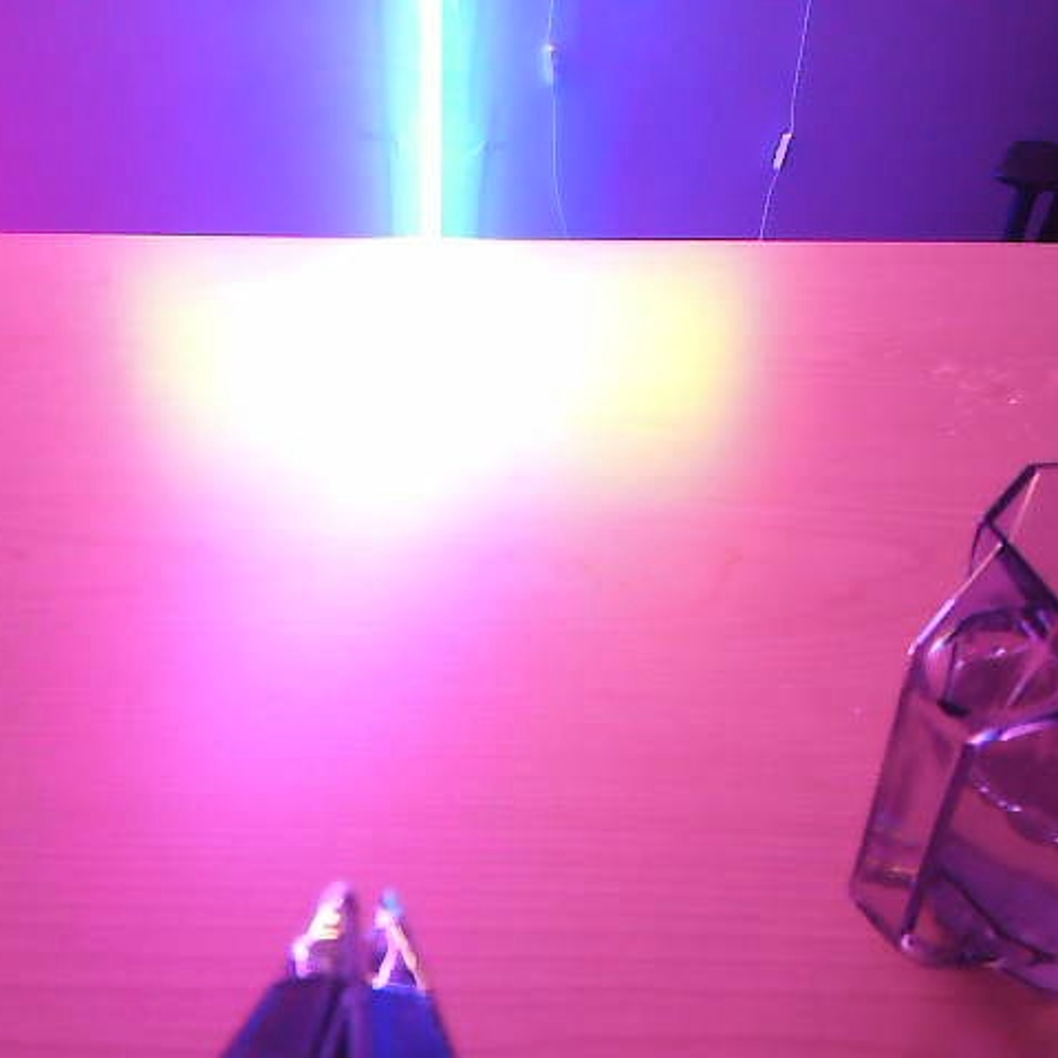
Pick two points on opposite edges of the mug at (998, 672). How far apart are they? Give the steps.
True span ≈ 10.6 cm
Endpoints: (998, 497), (998, 968)
Span in the image = 968 - 497 = 471 px
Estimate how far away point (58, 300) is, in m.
0.586
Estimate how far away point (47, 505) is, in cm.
40.3
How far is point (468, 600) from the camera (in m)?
0.354
